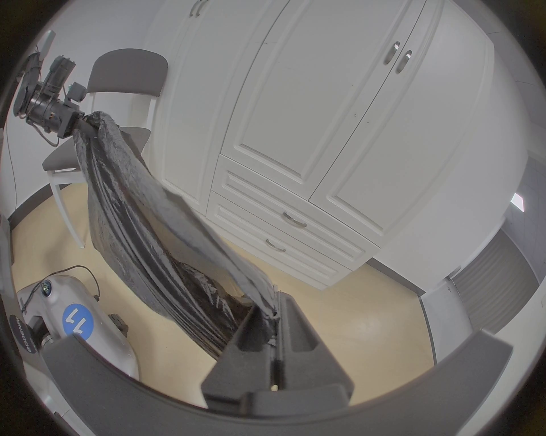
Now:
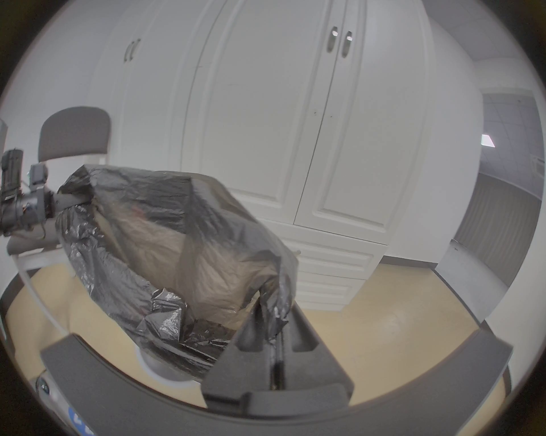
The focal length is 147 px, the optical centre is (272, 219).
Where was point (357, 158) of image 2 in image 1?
[378, 164]
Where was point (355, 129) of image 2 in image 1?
[385, 139]
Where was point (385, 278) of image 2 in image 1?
[372, 282]
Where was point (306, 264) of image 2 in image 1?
[307, 237]
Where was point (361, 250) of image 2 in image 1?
[356, 243]
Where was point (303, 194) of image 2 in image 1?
[323, 179]
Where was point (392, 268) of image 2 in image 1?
[379, 274]
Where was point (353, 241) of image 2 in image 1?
[352, 233]
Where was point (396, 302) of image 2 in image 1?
[372, 305]
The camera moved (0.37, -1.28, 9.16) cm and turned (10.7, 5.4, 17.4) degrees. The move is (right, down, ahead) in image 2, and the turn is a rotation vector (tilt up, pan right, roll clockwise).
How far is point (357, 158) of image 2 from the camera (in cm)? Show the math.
Match in image 1: (378, 164)
Lens distortion: too large to triangulate
Depth: about 37.8 cm
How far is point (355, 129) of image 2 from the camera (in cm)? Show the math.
Match in image 1: (385, 139)
Lens distortion: too large to triangulate
Depth: about 34.5 cm
